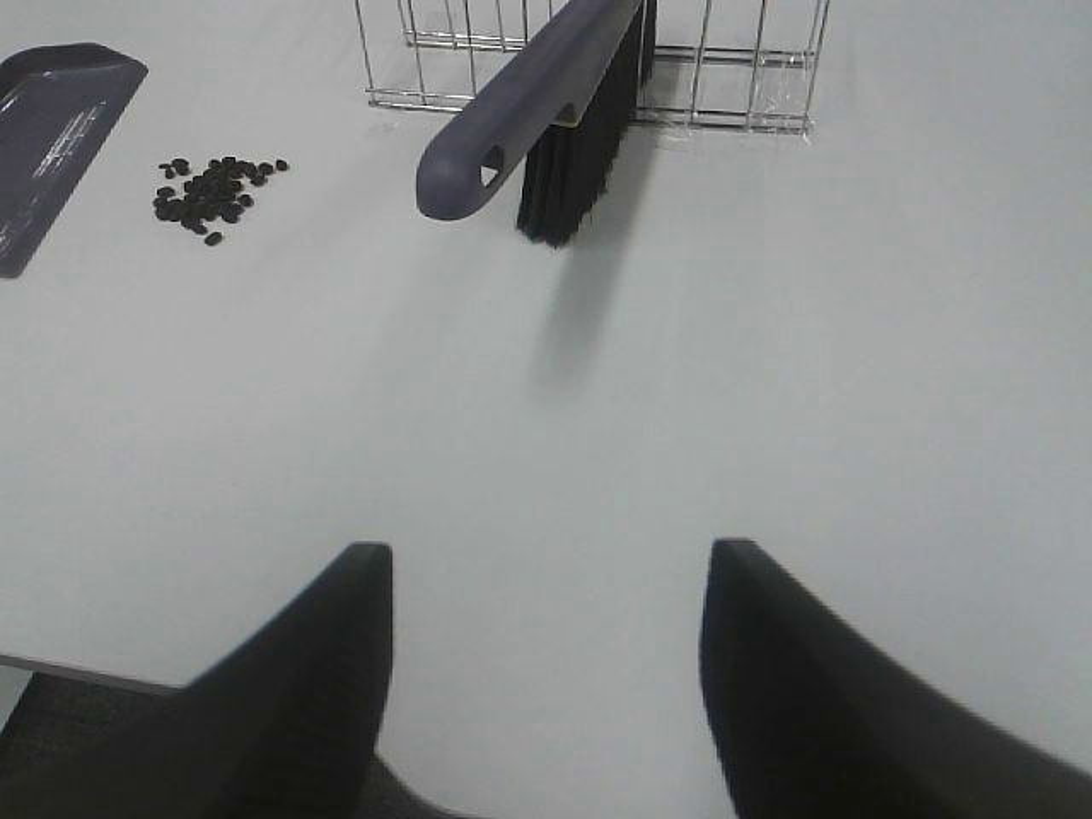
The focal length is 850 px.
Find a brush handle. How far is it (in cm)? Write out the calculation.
Position in the image: (548, 84)
Opposite edges: (498, 73), (548, 124)
Apparent span = sqrt((548 - 498)^2 + (124 - 73)^2) = 71 px
Real span ≈ 3.0 cm
Distance = focal length * real span / apparent span = 850 * 3.0 / 71 = 35.9 cm
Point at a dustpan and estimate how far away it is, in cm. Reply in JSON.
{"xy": [65, 94], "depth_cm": 61.3}
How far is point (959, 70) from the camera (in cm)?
59.1
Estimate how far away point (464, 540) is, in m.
0.384
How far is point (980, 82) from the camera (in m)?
0.582
